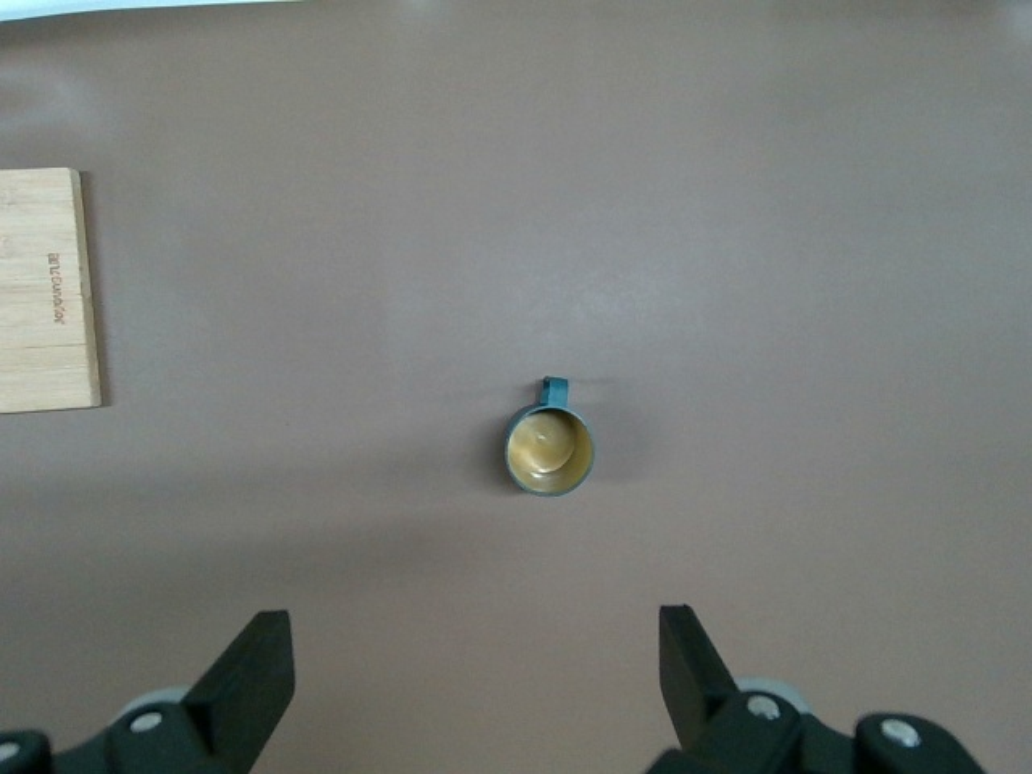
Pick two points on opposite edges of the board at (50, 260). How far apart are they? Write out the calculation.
Actual span ≈ 23.6 cm
Opposite edges: (50, 170), (50, 408)
Span in the image = 408 - 170 = 238 px
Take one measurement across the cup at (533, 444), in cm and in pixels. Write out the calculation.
Actual span ≈ 8.7 cm
Opposite edges: (506, 457), (584, 423)
Span in the image = sqrt((584 - 506)^2 + (457 - 423)^2) = 85 px
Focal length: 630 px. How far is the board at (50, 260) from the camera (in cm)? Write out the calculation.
Depth = focal length * actual span / span in the image = 630 * 23.6 / 238 = 62.5 cm
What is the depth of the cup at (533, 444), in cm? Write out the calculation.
Depth = focal length * actual span / span in the image = 630 * 8.7 / 85 = 64.5 cm
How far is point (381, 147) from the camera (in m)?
0.64
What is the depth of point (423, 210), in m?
0.64
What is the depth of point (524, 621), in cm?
66.4
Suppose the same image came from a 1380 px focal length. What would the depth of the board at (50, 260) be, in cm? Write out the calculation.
Depth = focal length * actual span / span in the image = 1380 * 23.6 / 238 = 136.8 cm
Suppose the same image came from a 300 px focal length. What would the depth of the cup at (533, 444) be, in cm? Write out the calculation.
Depth = focal length * actual span / span in the image = 300 * 8.7 / 85 = 30.7 cm
